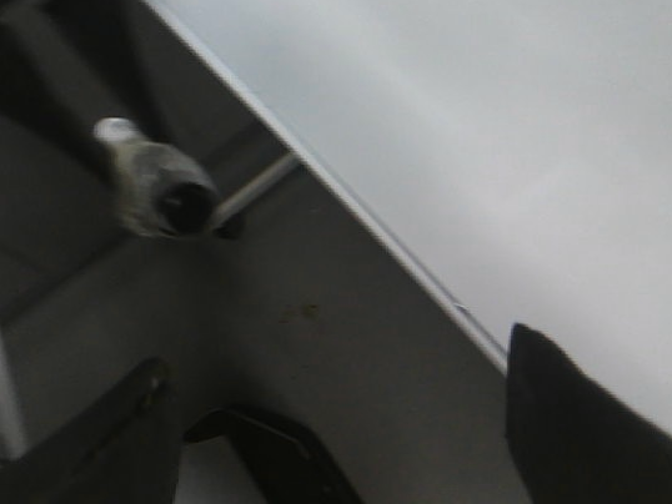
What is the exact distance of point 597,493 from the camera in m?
0.082

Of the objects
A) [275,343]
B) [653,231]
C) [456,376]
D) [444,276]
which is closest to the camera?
[653,231]

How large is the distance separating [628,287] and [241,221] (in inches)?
42.50

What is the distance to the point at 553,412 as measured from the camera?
94 mm

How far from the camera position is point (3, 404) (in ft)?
1.720

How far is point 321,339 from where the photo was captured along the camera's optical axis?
117.3 cm

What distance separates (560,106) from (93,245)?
1.259m

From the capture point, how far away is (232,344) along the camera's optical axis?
1.234 metres

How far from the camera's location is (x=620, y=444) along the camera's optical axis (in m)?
0.079

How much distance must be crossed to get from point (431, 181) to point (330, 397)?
755 mm

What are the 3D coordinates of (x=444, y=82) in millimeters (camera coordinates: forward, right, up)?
(387, 68, 107)

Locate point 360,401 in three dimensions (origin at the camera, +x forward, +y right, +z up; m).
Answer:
(1.095, 0.043, -0.262)

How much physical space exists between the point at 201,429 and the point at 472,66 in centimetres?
84.8

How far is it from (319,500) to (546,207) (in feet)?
2.319

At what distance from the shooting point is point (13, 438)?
548 mm

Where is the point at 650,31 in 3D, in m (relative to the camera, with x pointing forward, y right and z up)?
(0.282, 0.144, 0.101)

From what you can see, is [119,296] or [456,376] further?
[119,296]

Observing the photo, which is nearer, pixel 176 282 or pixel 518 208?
pixel 518 208

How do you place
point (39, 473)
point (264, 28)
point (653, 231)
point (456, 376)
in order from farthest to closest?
point (456, 376), point (264, 28), point (653, 231), point (39, 473)

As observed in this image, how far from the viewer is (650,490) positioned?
0.069 meters

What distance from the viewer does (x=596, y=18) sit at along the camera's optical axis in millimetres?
299

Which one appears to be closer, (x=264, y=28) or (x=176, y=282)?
(x=264, y=28)

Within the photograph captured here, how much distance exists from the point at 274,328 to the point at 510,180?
0.896m
